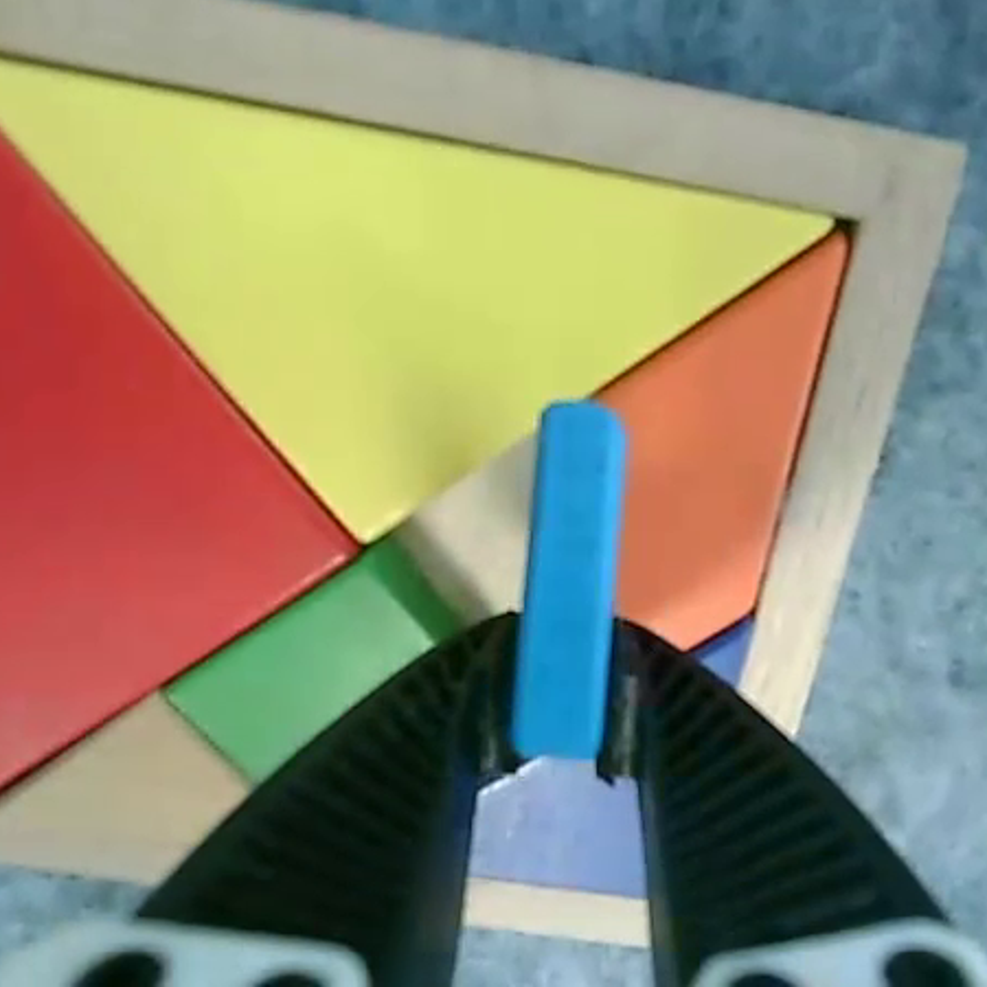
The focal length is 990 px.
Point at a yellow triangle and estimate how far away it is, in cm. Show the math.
Position in the image: (376, 264)
Edge pixels: (320, 500), (392, 130)
Apparent span = √((392 - 320)² + (500 - 130)²) = 377 px
Physical span ≈ 4.4 cm
Depth = focal length · physical span / apparent span = 990 · 4.4 / 377 = 11.6 cm
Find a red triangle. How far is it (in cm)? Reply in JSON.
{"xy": [80, 483], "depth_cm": 12.0}
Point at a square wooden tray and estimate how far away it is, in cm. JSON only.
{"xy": [441, 84], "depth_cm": 10.6}
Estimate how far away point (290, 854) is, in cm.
8.4
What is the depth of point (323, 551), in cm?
12.4
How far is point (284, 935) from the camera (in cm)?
7.6
